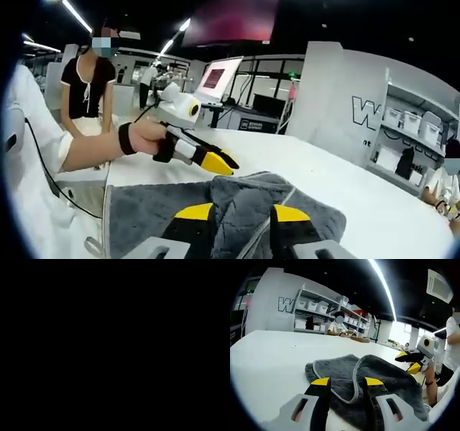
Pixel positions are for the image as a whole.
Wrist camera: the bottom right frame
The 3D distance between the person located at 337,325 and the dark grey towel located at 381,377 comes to one hundred seventy-three centimetres.
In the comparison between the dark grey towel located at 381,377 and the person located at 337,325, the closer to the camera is the dark grey towel.
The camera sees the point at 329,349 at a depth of forty-six centimetres.
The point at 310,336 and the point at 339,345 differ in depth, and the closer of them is the point at 339,345.
